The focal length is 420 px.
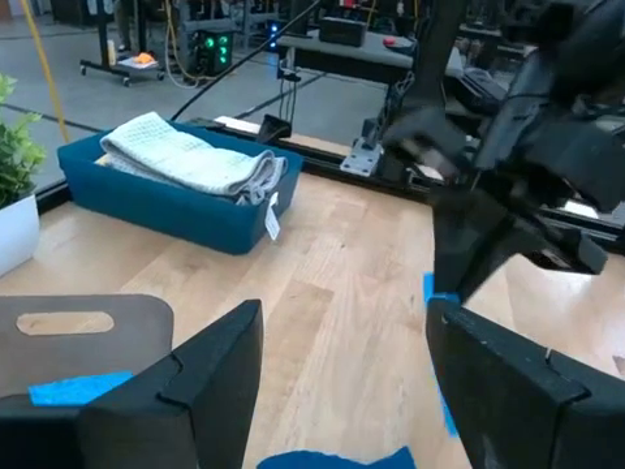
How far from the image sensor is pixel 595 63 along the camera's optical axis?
247 mm

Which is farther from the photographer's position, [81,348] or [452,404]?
[81,348]

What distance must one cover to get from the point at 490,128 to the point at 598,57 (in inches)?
2.75

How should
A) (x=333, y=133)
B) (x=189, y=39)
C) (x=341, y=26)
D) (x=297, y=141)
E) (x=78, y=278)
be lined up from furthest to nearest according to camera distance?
(x=189, y=39), (x=333, y=133), (x=341, y=26), (x=297, y=141), (x=78, y=278)

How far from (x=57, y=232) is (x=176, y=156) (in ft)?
0.51

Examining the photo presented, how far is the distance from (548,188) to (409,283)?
0.22m

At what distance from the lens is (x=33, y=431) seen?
0.03m

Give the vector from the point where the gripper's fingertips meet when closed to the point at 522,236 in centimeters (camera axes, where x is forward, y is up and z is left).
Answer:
(17.9, 1.9, -13.5)

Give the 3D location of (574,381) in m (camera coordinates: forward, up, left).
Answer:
(0.063, -0.022, -0.039)

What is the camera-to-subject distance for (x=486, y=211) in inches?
11.03

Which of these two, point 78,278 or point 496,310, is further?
point 496,310

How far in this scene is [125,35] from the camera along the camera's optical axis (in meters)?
4.18

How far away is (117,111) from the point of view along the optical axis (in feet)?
10.44

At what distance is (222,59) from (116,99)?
1.64 meters

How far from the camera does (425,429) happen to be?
0.32 m

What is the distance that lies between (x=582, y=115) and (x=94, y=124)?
3207 millimetres

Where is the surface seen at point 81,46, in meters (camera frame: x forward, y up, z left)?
(4.860, 2.203, 2.705)

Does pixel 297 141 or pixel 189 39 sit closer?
pixel 297 141

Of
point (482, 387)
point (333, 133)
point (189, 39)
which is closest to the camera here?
point (482, 387)

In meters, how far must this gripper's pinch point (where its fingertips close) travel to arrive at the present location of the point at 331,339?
0.28

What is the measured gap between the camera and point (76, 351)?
0.948ft

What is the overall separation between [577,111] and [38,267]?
475 millimetres

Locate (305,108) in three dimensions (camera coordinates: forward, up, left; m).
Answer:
(3.629, 1.076, 0.062)

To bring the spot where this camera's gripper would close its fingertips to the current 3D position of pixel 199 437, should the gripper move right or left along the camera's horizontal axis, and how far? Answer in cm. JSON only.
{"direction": "left", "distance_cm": 2.4}

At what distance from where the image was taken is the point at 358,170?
68.9 centimetres

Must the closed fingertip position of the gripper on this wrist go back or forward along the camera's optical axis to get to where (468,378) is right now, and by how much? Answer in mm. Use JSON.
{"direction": "back", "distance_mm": 26}

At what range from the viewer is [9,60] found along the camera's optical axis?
13.322ft
